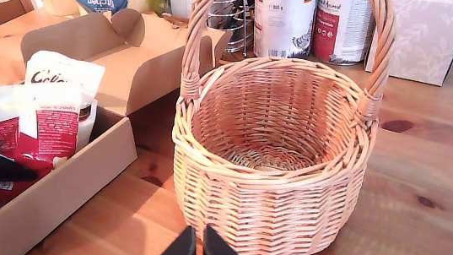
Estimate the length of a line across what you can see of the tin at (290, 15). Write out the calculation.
Actual span ≈ 9.3 cm
Edges: (255, 15), (313, 16)
Apparent span = sqrt((313 - 255)^2 + (16 - 15)^2) = 58 px
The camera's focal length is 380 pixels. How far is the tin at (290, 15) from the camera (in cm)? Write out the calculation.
Distance from the camera = focal length * actual span / apparent span = 380 * 9.3 / 58 = 60.9 cm
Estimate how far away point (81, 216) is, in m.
0.436
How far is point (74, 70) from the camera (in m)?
0.490
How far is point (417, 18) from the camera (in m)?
0.537
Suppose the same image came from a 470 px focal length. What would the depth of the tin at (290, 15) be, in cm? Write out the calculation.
Distance from the camera = focal length * actual span / apparent span = 470 * 9.3 / 58 = 75.4 cm
